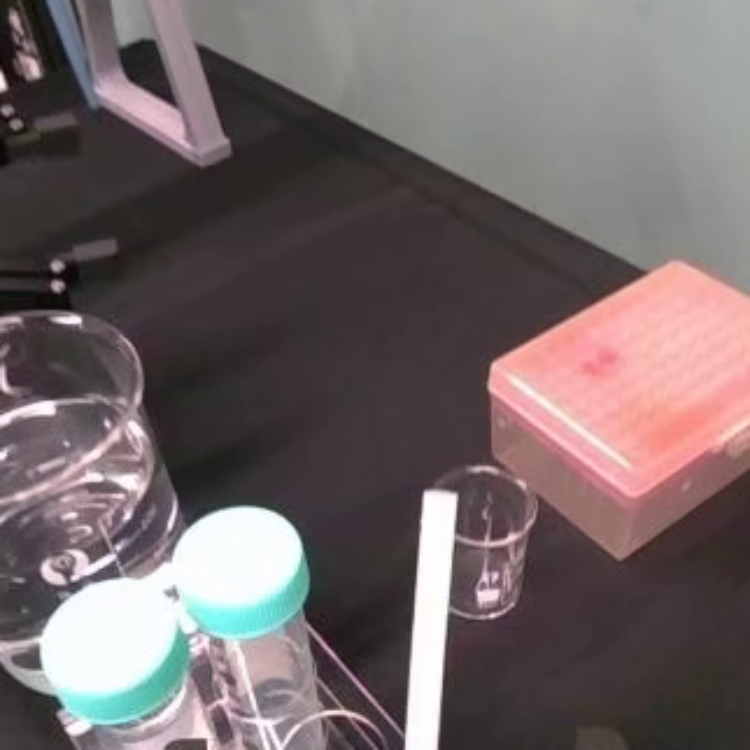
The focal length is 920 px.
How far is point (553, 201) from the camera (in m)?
0.947
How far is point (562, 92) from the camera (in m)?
0.858
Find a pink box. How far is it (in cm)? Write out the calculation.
Position in the image: (634, 408)
Opposite edges: (596, 303), (723, 488)
Span in the image = sqrt((723 - 596)^2 + (488 - 303)^2) = 224 px
Real span ≈ 9.4 cm
Distance from the camera = focal length * real span / span in the image = 920 * 9.4 / 224 = 38.6 cm
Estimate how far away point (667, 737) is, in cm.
31.8
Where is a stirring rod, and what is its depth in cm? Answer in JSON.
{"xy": [436, 525], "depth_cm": 18.3}
